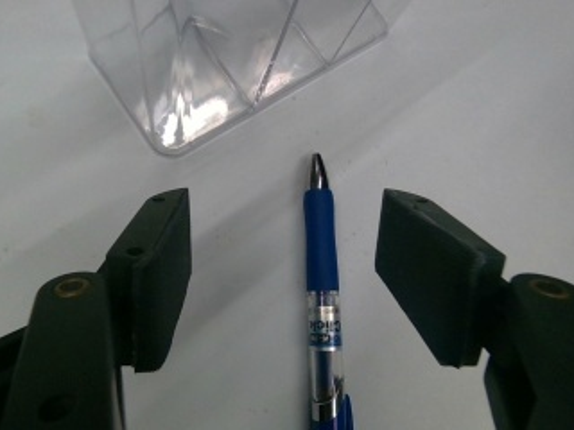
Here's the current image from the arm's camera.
**The spot at pixel (x=341, y=42) closer than the spot at pixel (x=449, y=223)? (Y/N)**
N.

**Quick check: how far is the spot at pixel (x=271, y=246) from the blue pen near (x=321, y=269)? Give it in mm. No need to be exact. Answer in a sentence.**
I get 21 millimetres.

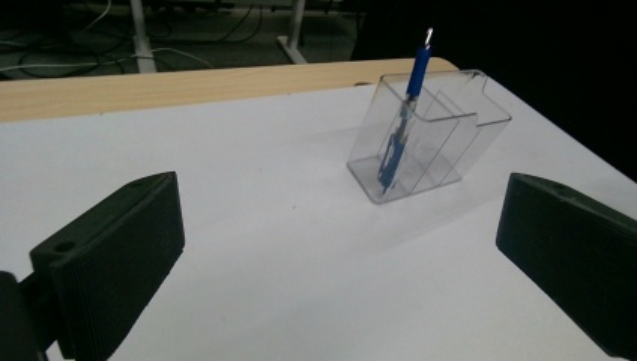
**The spot at pixel (x=182, y=81) closer than the holder near (x=428, y=136)? (Y/N)**
N.

**Quick check: how far is the pen near (x=403, y=125) from the spot at pixel (x=489, y=122)? Give it in mm. No need to be exact. Answer in a sentence.**
I get 121 millimetres.

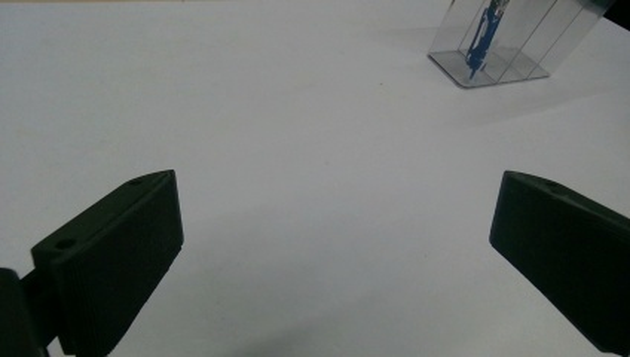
**The spot at pixel (x=480, y=179) closer than the organiser near (x=497, y=45)? (Y/N)**
Y.

**Quick check: how far is the spot at pixel (x=358, y=171) from the organiser near (x=497, y=45)? Give it in mm. No need to be exact. Answer in a sentence.**
I get 167 millimetres.

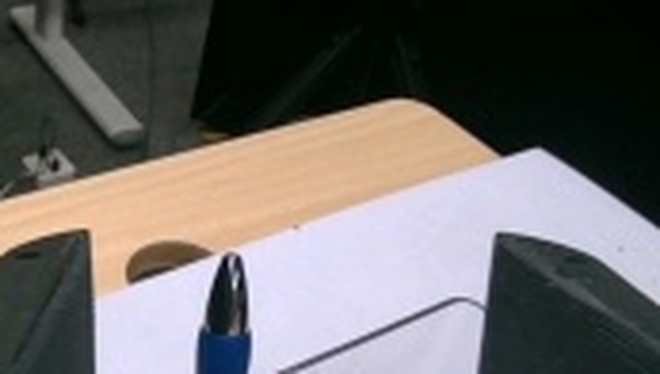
**The spot at pixel (x=577, y=219) closer than the spot at pixel (x=165, y=51)? (Y/N)**
Y.

**Quick check: how far is the spot at pixel (x=471, y=1) from the spot at pixel (x=165, y=51)? Give it in mm. No need to be exact. Answer in a sentence.**
I get 767 millimetres.

